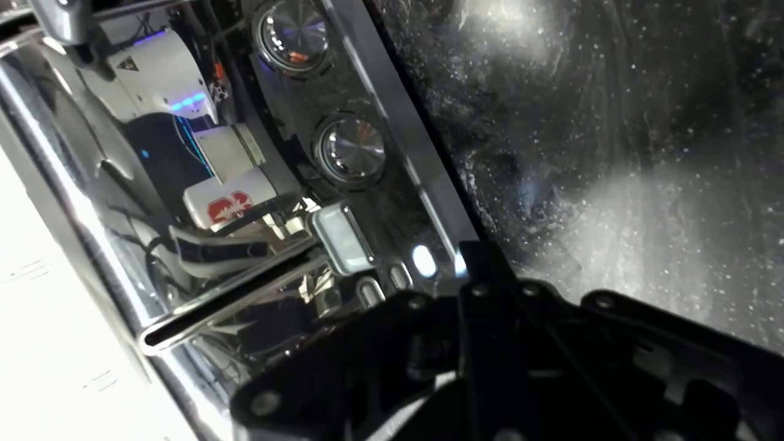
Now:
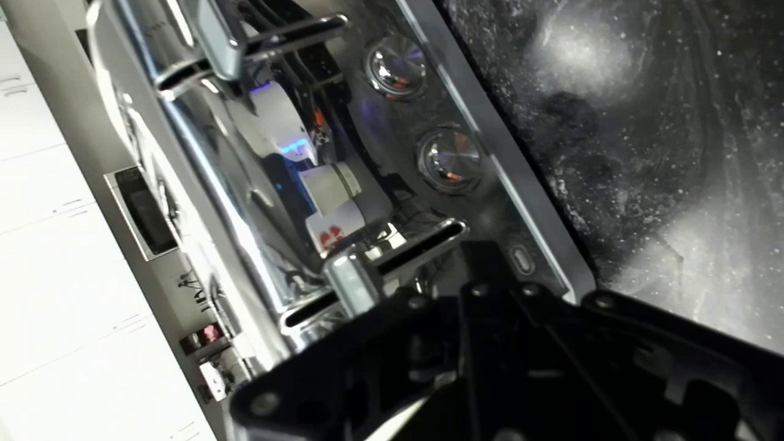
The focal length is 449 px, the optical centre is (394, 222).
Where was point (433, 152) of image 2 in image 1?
[332, 141]
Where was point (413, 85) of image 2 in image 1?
[312, 61]
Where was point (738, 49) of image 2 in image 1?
[652, 66]
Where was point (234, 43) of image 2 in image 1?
[64, 2]
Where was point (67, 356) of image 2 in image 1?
out of view
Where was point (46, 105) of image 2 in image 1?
out of view
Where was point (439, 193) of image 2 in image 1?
[338, 188]
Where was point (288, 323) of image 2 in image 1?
[149, 341]
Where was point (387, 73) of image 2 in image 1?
[280, 45]
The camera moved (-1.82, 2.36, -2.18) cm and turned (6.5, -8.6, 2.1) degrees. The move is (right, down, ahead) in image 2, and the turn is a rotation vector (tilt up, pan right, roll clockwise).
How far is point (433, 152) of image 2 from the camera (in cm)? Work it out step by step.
In image 1: (332, 141)
Lens distortion: small
Corrected for the turn = (332, 141) rotated by (-6.5, 8.6, -2.1) degrees = (398, 194)
Parallax in y = 194 - 152 = 42 px
Pixels from centre = 194 - 222 = -28 px
Depth = (focal length * move down - pixels from centre * move ahead) / parallax = (449 * 2.36 - (-28) * (-2.18)) / 42 = (1059.64 - 61.04) / 42 = 998.6 / 42 = 23.8 cm
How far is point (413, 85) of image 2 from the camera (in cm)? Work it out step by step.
In image 1: (312, 61)
Lens distortion: small
Corrected for the turn = (312, 61) rotated by (-6.5, 8.6, -2.1) degrees = (377, 120)
Parallax in x = 377 - 413 = -36 px
Pixels from centre = 377 - 394 = -17 px
Depth = (focal length * move right - pixels from centre * move ahead) / parallax = (449 * (-1.82) - (-17) * (-2.18)) / (-36) = (-817.18 - 37.06) / (-36) = -854.24 / (-36) = 23.7 cm
